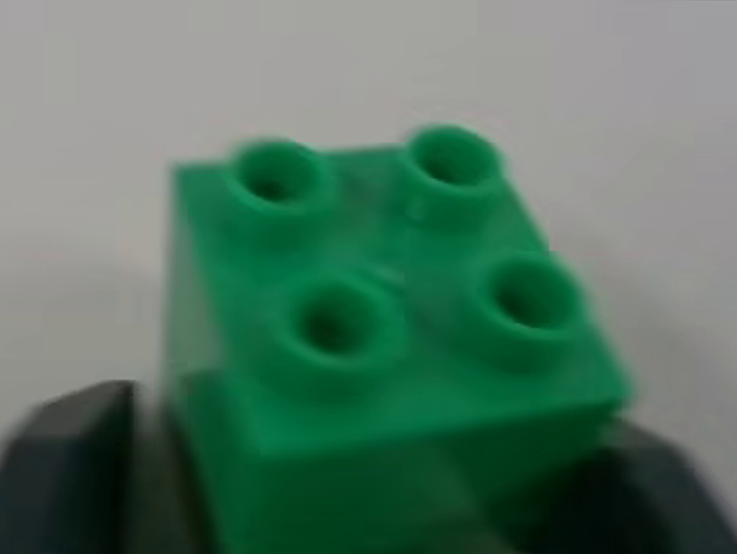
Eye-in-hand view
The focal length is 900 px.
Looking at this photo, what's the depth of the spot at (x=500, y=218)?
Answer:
8.6 cm
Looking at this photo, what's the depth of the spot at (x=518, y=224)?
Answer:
8.6 cm
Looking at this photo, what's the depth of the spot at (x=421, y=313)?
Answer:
7.7 cm
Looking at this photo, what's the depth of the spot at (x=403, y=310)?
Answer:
7.5 cm
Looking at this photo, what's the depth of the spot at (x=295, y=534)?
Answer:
7.6 cm
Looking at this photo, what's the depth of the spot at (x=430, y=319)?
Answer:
7.7 cm
